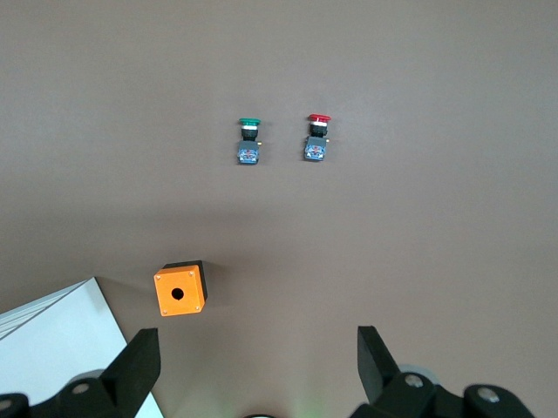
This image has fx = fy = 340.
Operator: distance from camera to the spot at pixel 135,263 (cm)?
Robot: about 64.8 cm
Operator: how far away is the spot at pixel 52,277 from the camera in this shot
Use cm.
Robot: about 65.1 cm
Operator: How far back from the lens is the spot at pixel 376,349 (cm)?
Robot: about 12.5 cm
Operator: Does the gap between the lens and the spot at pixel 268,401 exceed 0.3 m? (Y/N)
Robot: Y
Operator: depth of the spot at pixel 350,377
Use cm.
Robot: about 69.3 cm
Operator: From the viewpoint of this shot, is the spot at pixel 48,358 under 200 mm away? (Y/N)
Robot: N
